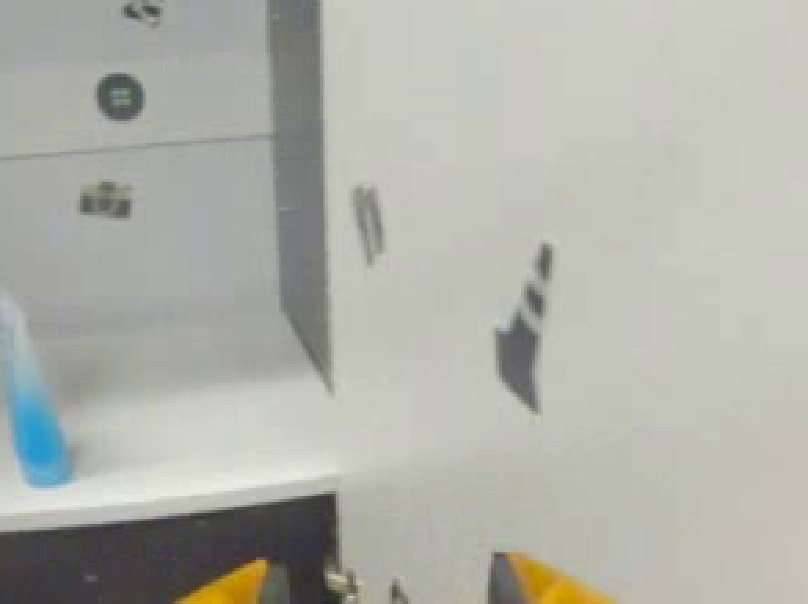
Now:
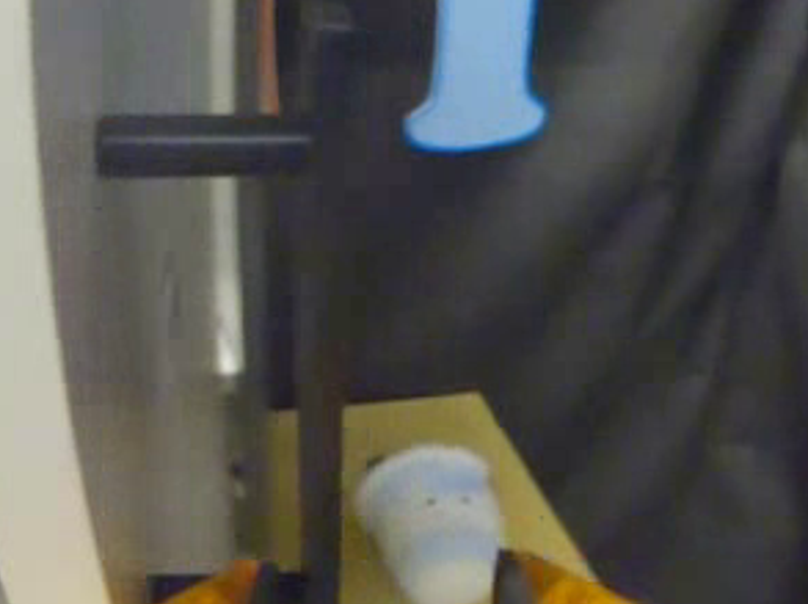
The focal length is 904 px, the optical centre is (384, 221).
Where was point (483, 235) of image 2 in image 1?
hidden
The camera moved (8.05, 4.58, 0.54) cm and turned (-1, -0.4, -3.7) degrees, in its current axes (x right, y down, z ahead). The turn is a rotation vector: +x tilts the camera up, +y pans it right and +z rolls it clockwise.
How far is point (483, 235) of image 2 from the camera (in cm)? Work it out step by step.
In image 1: hidden, so can't triangulate
Depth ≈ 94.5 cm
